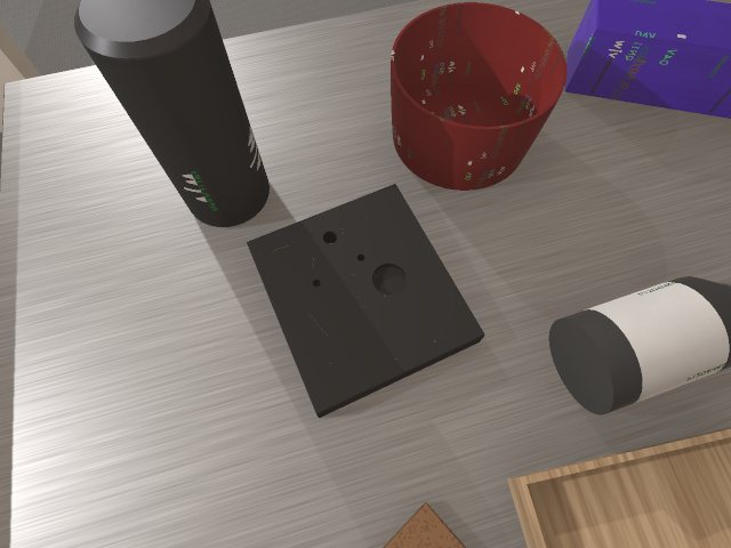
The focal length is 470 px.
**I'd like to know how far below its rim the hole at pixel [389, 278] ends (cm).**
0.4 centimetres

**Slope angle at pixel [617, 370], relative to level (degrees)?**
22°

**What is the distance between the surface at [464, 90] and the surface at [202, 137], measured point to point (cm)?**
19.9 centimetres

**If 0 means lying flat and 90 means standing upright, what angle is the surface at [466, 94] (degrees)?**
0°

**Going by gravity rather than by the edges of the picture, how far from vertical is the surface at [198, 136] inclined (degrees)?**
0°

